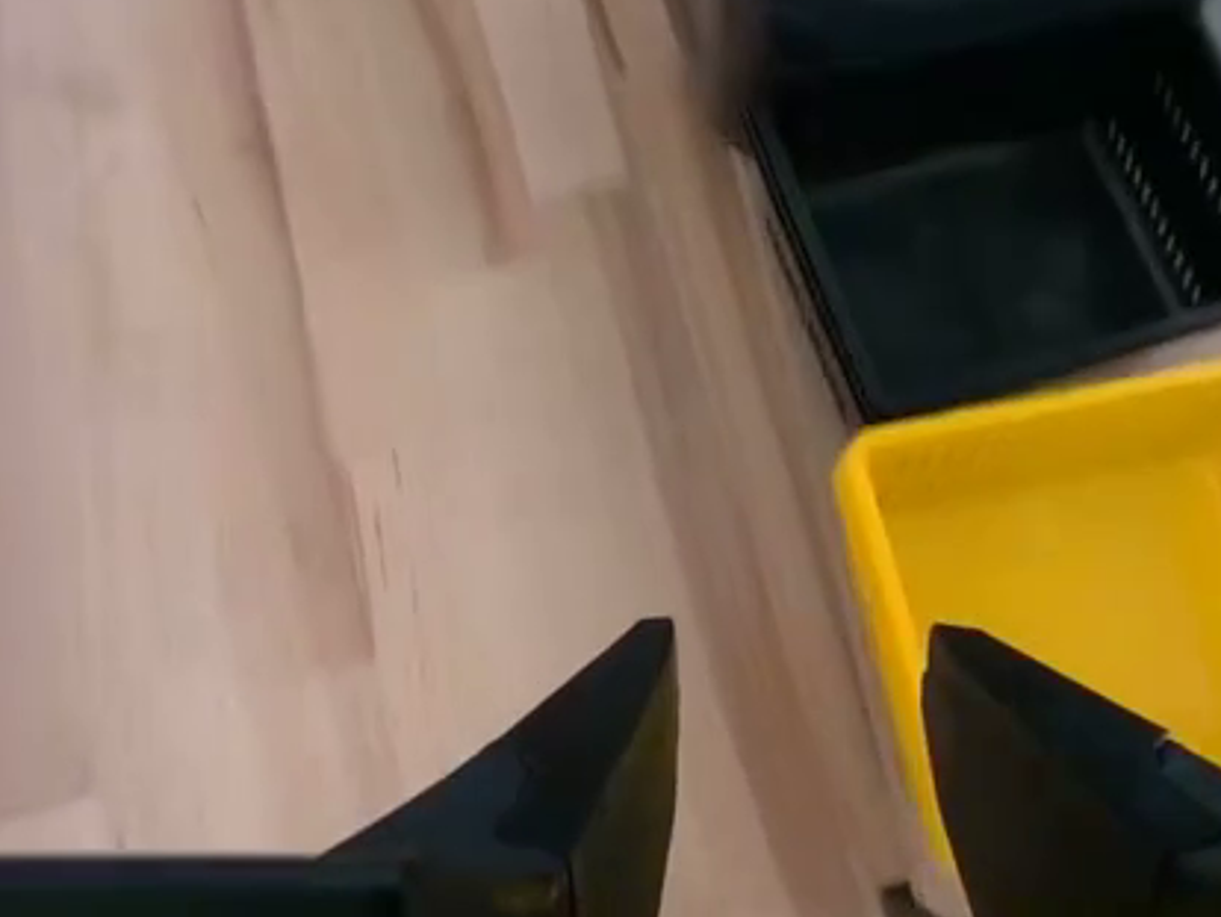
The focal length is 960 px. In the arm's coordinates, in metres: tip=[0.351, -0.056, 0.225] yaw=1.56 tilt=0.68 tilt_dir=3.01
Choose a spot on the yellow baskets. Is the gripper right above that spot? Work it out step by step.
Yellow baskets: at (1157, 591)
Spot straight below the gripper: (681, 752)
Error right in the image: about 0.160 m
Error up in the image: about 0.053 m
Image right, in the arm's axes = (cos(yaw), sin(yaw)) = (cos(1.56), sin(1.56)) = (0.011, 1.000)
Image up, in the arm's axes = (-sin(yaw), cos(yaw)) = (-1.000, 0.011)
Move = error right * image right + error up * image up = 0.160 * (0.011, 1.000) + 0.053 * (-1.000, 0.011) = (-0.051, 0.161) m
Goal = tip + move = (0.351, -0.056) + (-0.051, 0.161) = (0.300, 0.105) m
Length of the move = sqrt((-0.051)^2 + 0.161^2) = 0.169 m
Lined up (within 0.02 m)? 0.169 >= 0.02, so no
